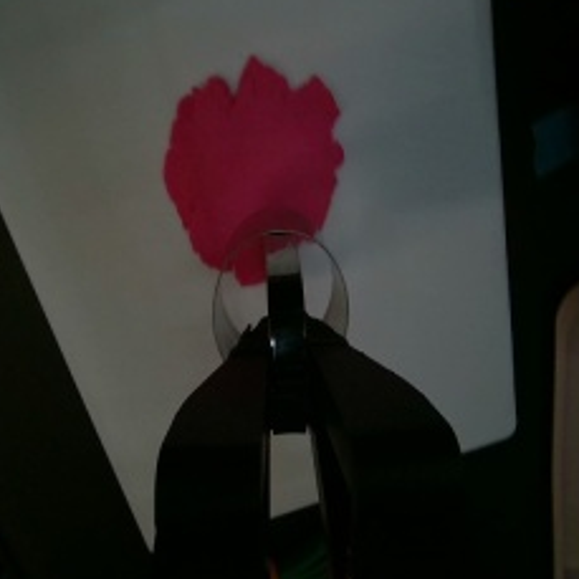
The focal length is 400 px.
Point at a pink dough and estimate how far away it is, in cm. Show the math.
Position in the image: (269, 147)
Edge pixels: (167, 187), (331, 128)
Size in pixels = √((331 − 167)² + (187 − 128)²) = 174 px
True size ≈ 9.2 cm
Distance from the camera = focal length × true size ÷ size in pixels = 400 × 9.2 ÷ 174 = 21.1 cm
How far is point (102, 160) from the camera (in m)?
0.212
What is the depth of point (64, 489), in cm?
27.3
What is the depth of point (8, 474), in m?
0.267
